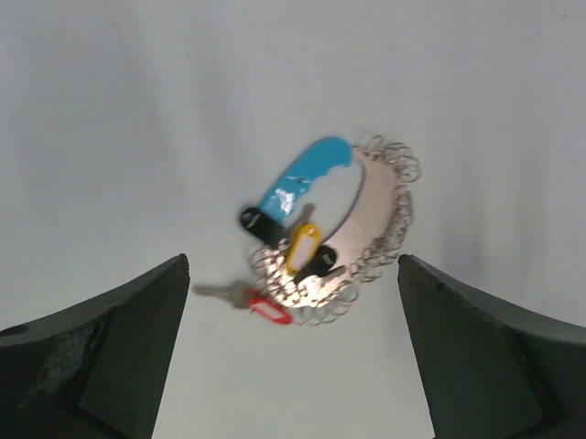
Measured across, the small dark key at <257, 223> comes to 0.8 inches.
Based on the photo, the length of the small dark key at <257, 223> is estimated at 1.6 inches.
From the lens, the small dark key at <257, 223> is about 11.7 inches away.
